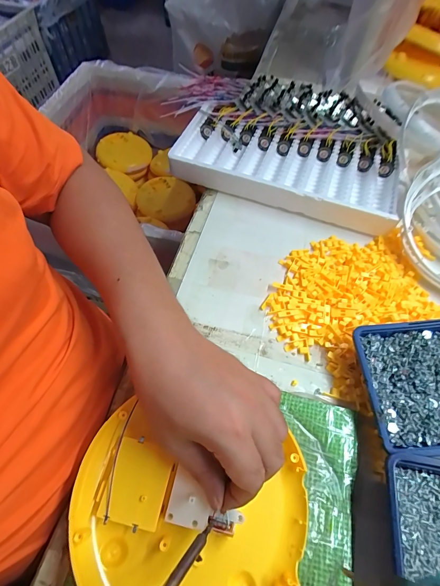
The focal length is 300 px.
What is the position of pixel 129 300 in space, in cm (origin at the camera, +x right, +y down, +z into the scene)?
(-7.0, 0.6, 23.2)

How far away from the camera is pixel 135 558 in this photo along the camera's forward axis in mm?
230

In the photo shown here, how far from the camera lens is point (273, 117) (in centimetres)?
49.9

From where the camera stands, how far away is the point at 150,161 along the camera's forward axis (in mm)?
1081

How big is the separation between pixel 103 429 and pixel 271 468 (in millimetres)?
145

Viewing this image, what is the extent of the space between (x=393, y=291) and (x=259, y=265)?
0.550ft

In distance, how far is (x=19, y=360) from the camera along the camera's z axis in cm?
22.1

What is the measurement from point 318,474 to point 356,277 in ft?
0.76

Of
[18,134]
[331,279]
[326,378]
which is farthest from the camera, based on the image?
[331,279]

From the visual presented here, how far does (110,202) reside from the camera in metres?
0.29

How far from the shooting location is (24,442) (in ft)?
0.75

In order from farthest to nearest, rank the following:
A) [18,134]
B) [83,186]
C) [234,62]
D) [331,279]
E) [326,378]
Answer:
[234,62] > [331,279] > [326,378] > [83,186] > [18,134]

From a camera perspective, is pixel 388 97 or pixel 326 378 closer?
pixel 326 378

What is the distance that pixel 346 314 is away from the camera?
350mm

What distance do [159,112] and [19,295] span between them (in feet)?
3.15

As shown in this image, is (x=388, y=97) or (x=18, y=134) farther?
(x=388, y=97)

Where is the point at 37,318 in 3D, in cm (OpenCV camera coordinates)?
(-14.3, 2.0, 23.5)

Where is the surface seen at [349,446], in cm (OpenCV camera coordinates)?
(12.2, 14.5, 28.0)

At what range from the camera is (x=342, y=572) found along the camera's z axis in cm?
23.8

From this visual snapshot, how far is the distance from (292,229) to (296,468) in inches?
11.88

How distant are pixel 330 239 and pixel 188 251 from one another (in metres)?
0.20

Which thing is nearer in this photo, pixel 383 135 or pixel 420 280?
pixel 420 280

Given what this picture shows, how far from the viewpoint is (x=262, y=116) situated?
1.653 ft
